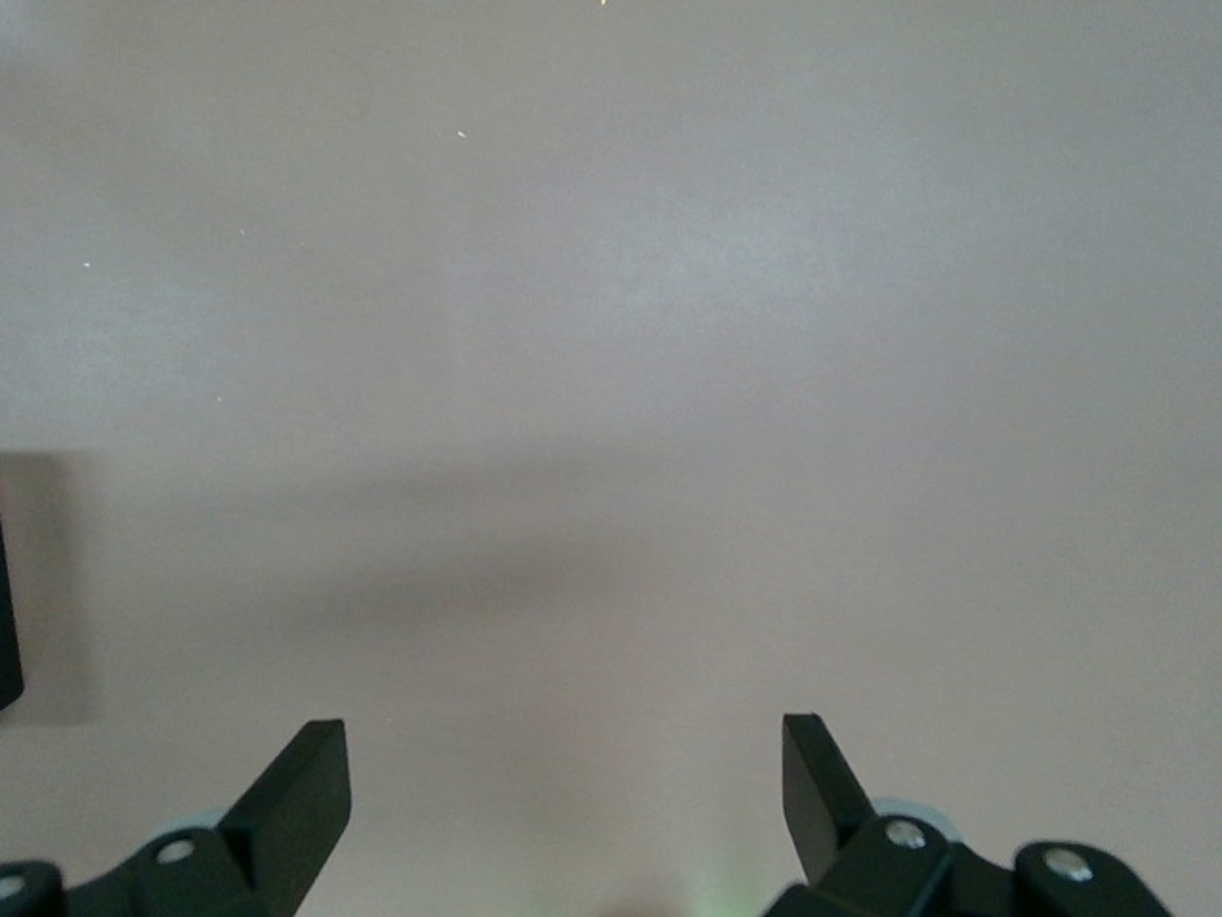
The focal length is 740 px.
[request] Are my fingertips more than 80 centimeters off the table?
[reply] no
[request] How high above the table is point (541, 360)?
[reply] 0.0 centimeters
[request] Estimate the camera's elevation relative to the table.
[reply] 62.3 centimeters
